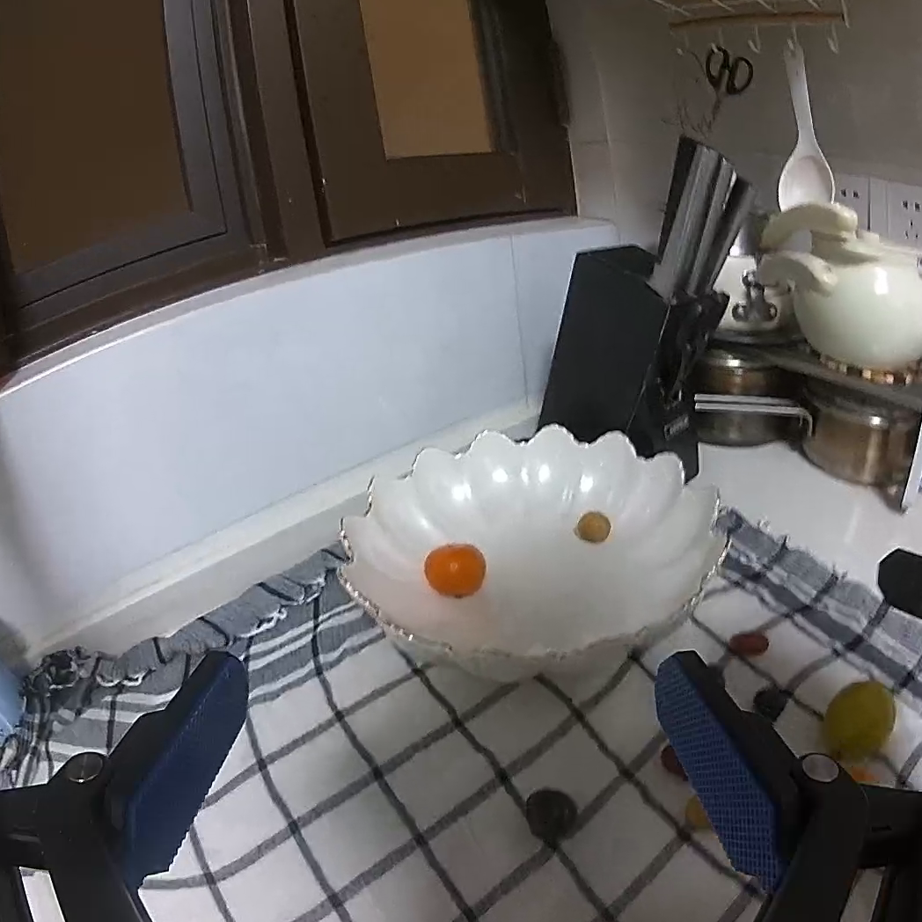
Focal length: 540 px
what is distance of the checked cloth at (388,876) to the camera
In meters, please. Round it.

0.24 meters

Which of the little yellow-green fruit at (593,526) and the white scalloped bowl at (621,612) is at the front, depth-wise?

the white scalloped bowl

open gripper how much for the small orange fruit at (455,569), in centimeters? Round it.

5 centimeters

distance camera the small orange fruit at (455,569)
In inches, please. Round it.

16 inches

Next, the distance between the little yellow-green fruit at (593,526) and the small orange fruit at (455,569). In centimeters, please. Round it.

13 centimeters

